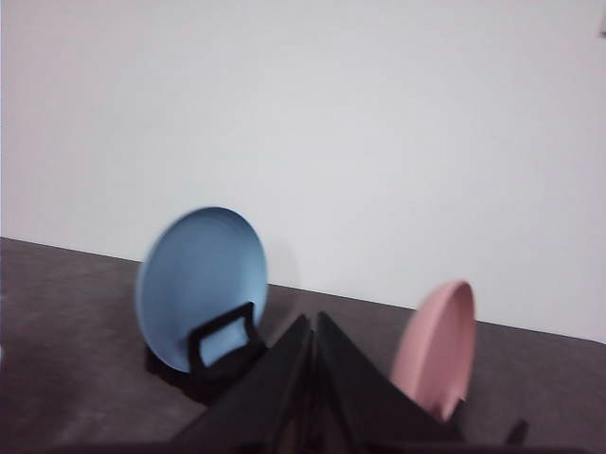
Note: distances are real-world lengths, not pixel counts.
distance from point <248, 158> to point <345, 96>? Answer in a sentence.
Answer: The segment joining point <248, 158> and point <345, 96> has a length of 19.4 cm.
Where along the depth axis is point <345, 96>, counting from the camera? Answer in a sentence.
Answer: In camera coordinates, point <345, 96> has a depth of 68.9 cm.
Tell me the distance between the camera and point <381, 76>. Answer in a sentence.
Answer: Point <381, 76> has a depth from the camera of 67.4 cm.
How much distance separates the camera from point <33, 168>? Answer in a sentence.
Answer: From where the picture was taken, point <33, 168> is about 81.3 cm away.
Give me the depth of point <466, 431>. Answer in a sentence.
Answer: The z-distance from the camera to point <466, 431> is 49.0 cm.
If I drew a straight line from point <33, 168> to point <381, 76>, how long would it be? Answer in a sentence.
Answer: The real-world distance between point <33, 168> and point <381, 76> is approximately 66.1 cm.
